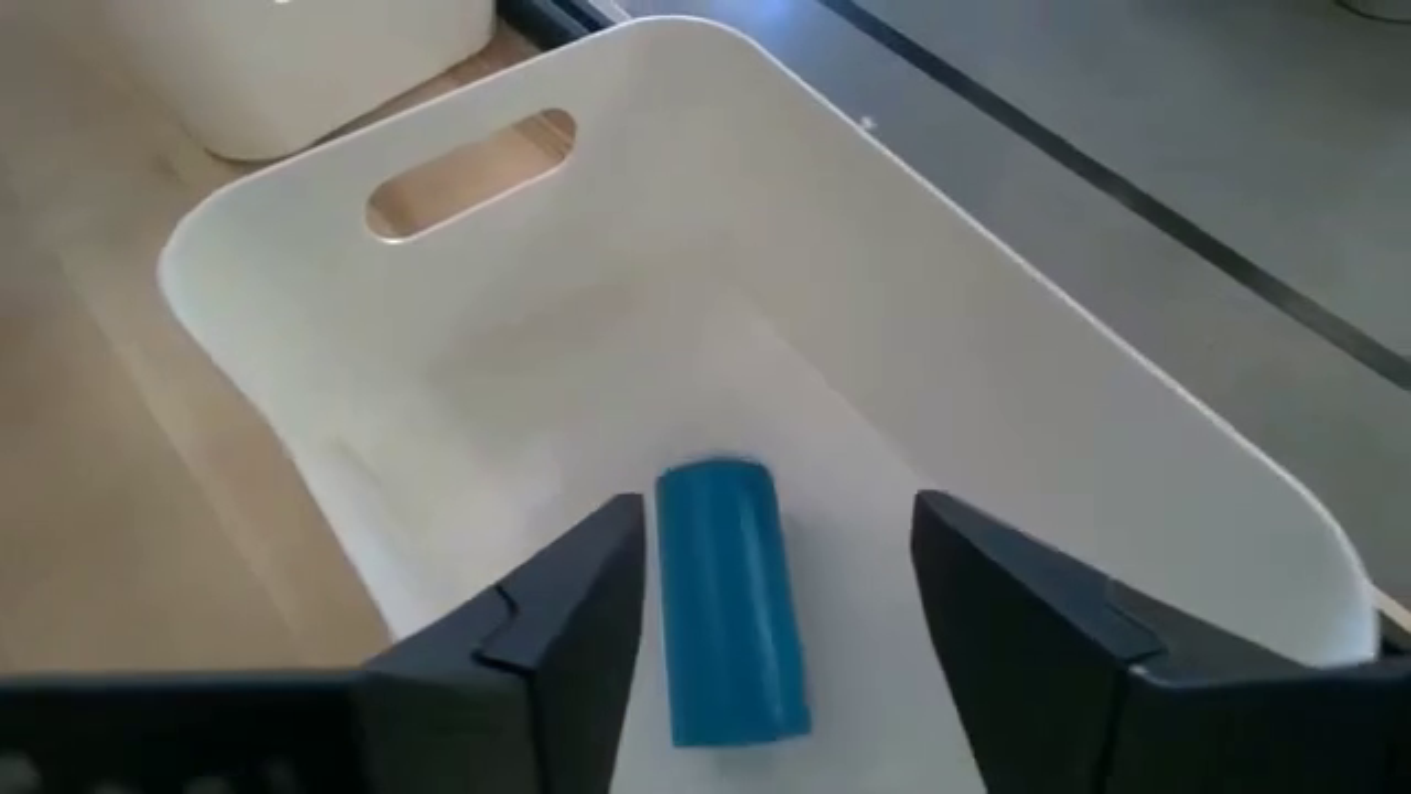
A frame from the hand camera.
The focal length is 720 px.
object width the blue cylinder: 3.0cm
the blue cylinder tip-to-tip length: 6.5cm
viewer distance to the blue cylinder: 16.4cm
